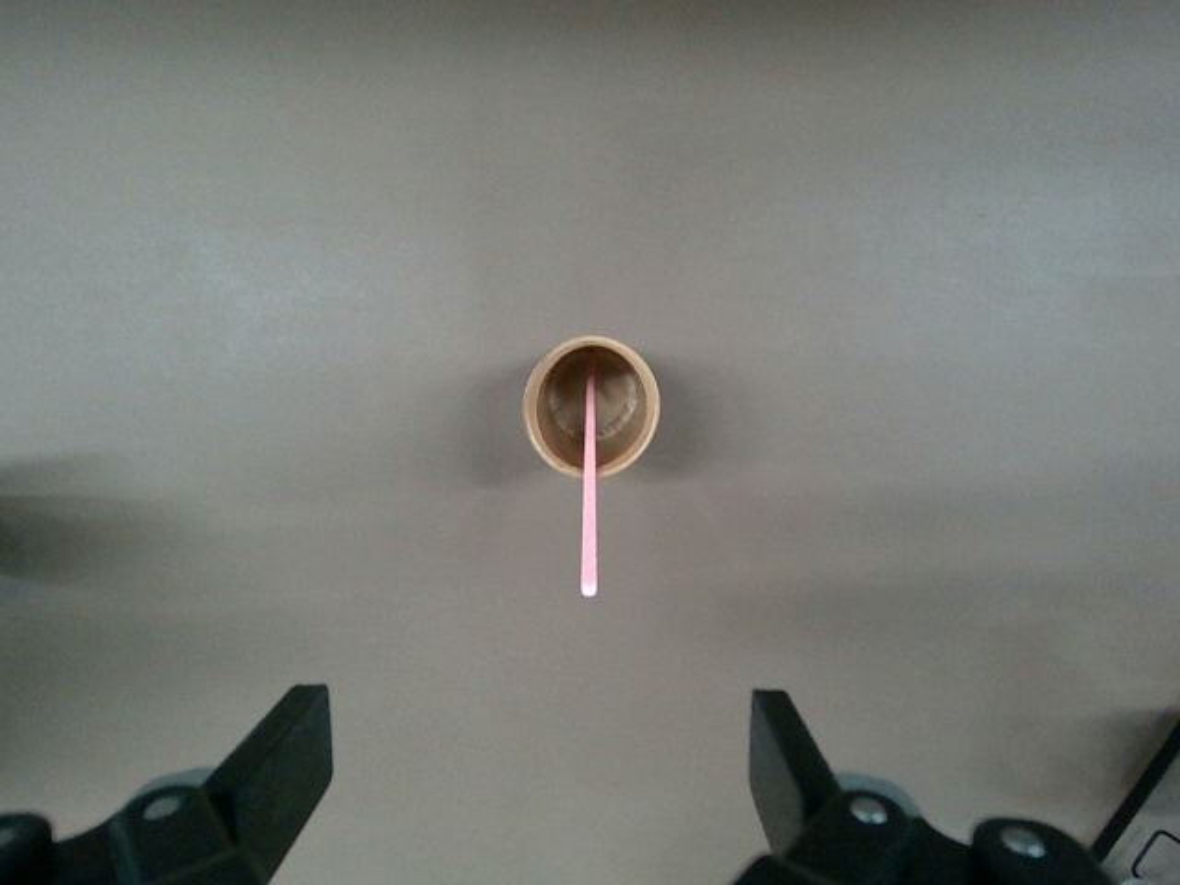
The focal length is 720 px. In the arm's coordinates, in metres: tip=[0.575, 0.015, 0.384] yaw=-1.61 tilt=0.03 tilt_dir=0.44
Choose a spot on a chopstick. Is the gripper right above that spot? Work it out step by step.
Chopstick: at (590, 517)
Spot straight below the gripper: (583, 479)
Offset right in the picture ≈ 0.008 m
Offset up in the picture ≈ 0.000 m
Picture right, in the arm's axes = (cos(yaw), sin(yaw)) = (cos(-1.61), sin(-1.61)) = (-0.039, -0.999)
Picture up, in the arm's axes = (-sin(yaw), cos(yaw)) = (0.999, -0.039)
Move = offset right × picture right + offset up × picture up = 0.008 × (-0.039, -0.999) + 0.000 × (0.999, -0.039) = (0.000, -0.008) m
Target = tip + move = (0.575, 0.015) + (0.000, -0.008) = (0.575, 0.007) m
Distance to move = √(0.000² + (-0.008)²) = 0.008 m
Lined up (within 0.02 m)? 0.008 < 0.02, so yes
